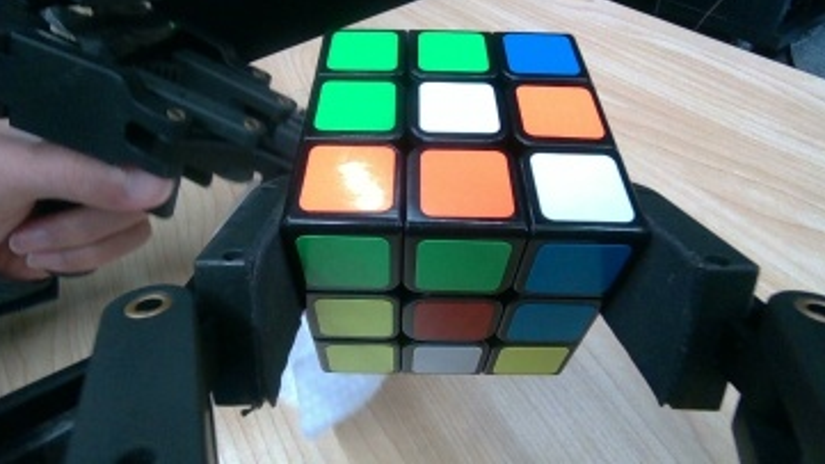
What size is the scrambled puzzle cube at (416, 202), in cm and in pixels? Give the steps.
Actual span ~ 4.9 cm
Endpoints: (289, 202), (634, 202)
Span in pixels = 634 - 289 = 345 px
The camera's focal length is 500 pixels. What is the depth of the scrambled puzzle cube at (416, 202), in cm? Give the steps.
Distance = focal length * actual span / span in pixels = 500 * 4.9 / 345 = 7.1 cm
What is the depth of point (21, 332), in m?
0.249
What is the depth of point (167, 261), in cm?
27.4
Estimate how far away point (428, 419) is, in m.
0.195
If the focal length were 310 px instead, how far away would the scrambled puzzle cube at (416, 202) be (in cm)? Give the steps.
Distance = focal length * actual span / span in pixels = 310 * 4.9 / 345 = 4.4 cm
